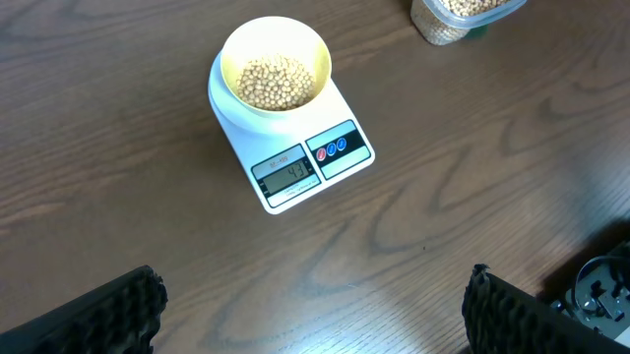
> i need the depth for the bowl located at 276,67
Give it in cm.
38.0 cm
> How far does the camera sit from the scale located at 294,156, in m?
0.382 m
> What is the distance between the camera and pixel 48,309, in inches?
13.0 in
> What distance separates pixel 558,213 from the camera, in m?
0.421 m
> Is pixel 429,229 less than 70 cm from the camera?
Yes
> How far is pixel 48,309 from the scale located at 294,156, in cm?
30.5 cm
